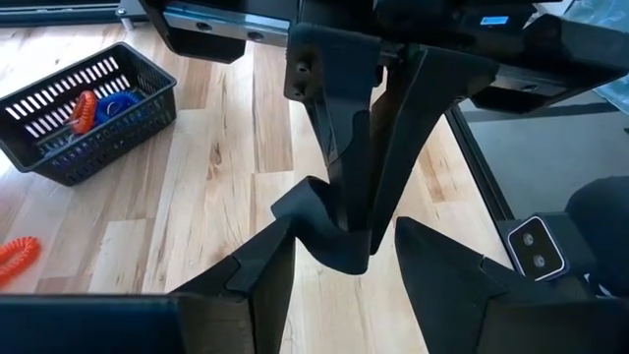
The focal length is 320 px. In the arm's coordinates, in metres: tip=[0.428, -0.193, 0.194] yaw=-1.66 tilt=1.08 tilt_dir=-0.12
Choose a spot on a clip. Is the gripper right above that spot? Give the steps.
Clip: at (334, 231)
Where the gripper would land: (346, 235)
Offset right in the picture: about -0.004 m
Offset up in the picture: about 0.001 m
Picture right, in the arm's axes = (cos(yaw), sin(yaw)) = (cos(-1.66), sin(-1.66)) = (-0.089, -0.996)
Picture up, in the arm's axes = (-sin(yaw), cos(yaw)) = (0.996, -0.089)
Move = offset right * picture right + offset up * picture up = -0.004 * (-0.089, -0.996) + 0.001 * (0.996, -0.089) = (0.001, 0.004) m
Target = tip + move = (0.428, -0.193) + (0.001, 0.004) = (0.429, -0.189) m
Length of the move = sqrt(0.001^2 + 0.004^2) = 0.004 m
Lined up (within 0.02 m)? 0.004 < 0.02, so yes
